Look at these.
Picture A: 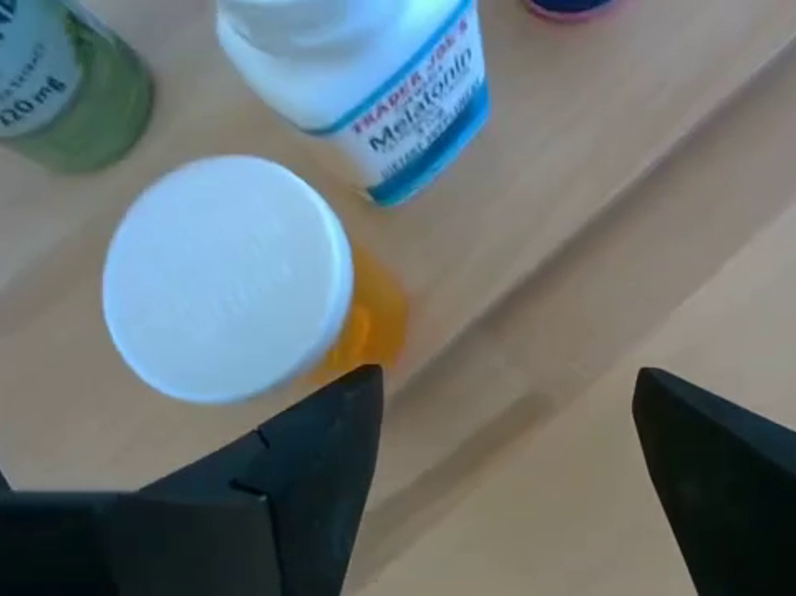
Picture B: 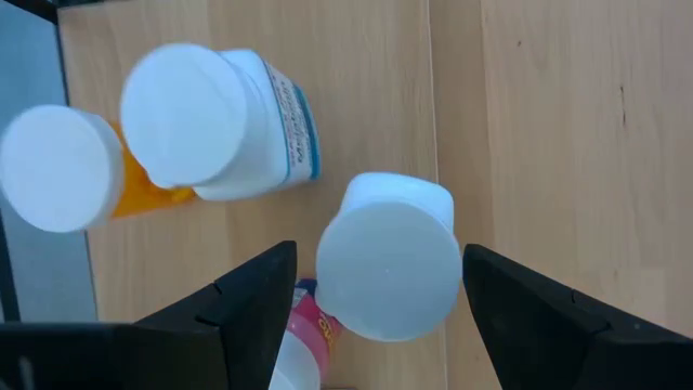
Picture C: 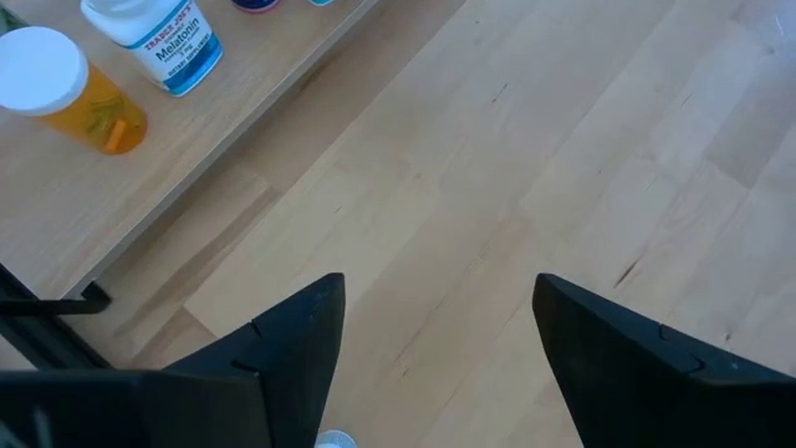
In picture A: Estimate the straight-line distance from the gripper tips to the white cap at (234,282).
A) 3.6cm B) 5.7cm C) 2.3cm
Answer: B)
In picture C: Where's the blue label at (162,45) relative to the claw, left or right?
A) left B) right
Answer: A)
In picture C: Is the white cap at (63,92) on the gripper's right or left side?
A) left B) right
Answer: A)
